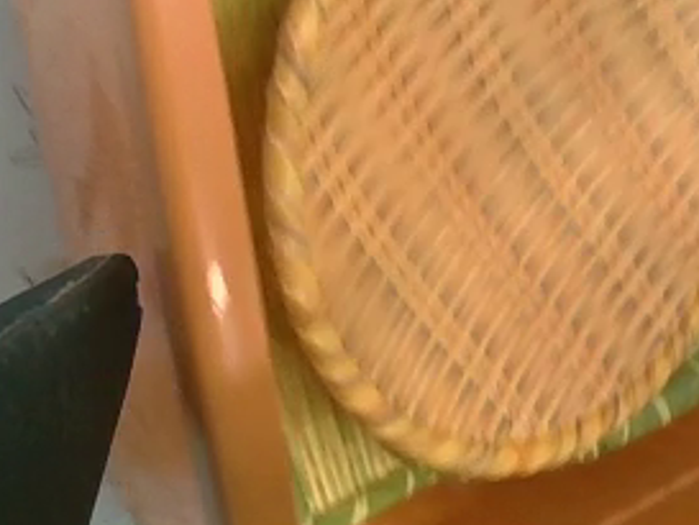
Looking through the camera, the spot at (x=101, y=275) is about six inches away.
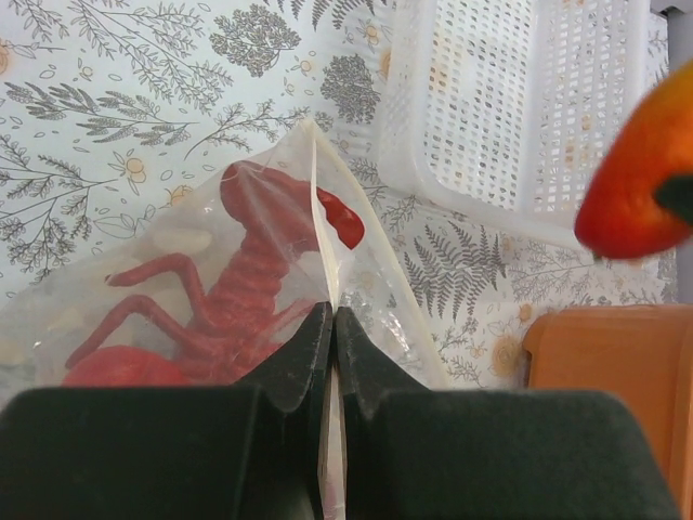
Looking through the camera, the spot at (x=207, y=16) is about thirteen inches away.
